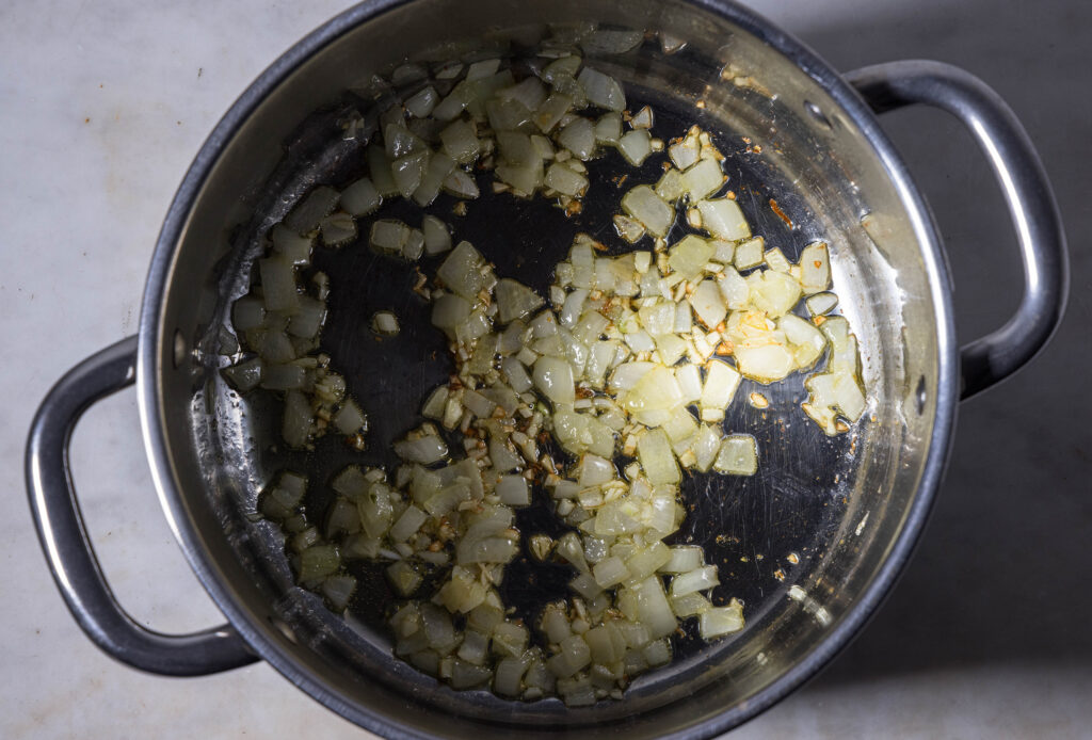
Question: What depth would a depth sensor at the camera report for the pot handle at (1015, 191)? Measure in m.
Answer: 0.307 m.

